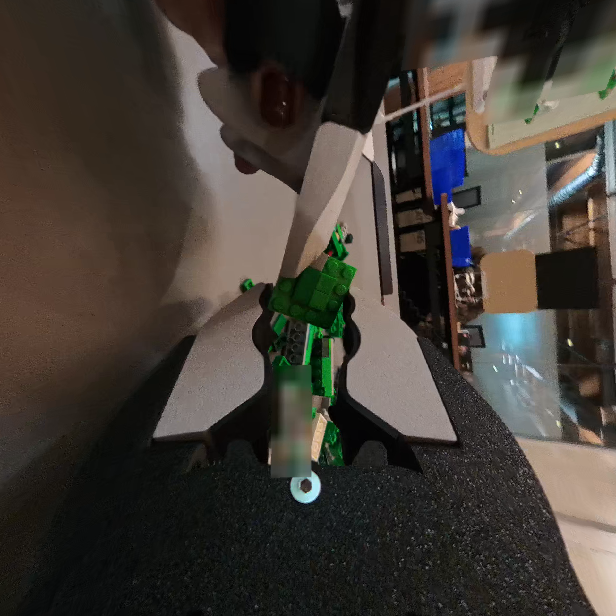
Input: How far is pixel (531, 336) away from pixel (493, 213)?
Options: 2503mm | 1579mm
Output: 1579mm
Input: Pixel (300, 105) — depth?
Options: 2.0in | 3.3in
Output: 3.3in
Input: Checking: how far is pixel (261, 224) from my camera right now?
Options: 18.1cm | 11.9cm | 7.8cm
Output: 18.1cm
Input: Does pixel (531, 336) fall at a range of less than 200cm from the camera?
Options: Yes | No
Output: No
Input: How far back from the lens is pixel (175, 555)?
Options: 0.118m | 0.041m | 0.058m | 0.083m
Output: 0.041m
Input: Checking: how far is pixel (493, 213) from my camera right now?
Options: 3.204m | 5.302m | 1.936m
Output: 3.204m
